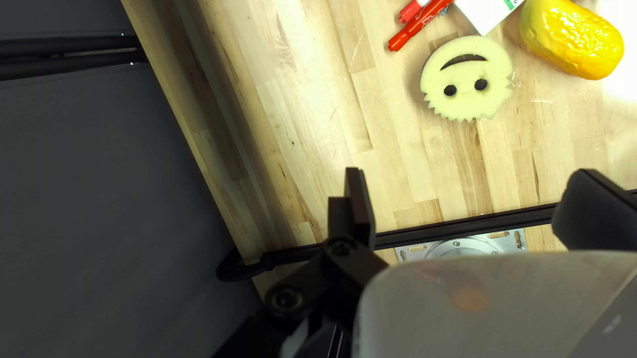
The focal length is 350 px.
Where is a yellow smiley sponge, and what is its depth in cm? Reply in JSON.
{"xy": [467, 70], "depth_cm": 41.7}
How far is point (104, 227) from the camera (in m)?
0.467
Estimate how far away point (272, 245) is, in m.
0.636
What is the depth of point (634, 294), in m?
0.070
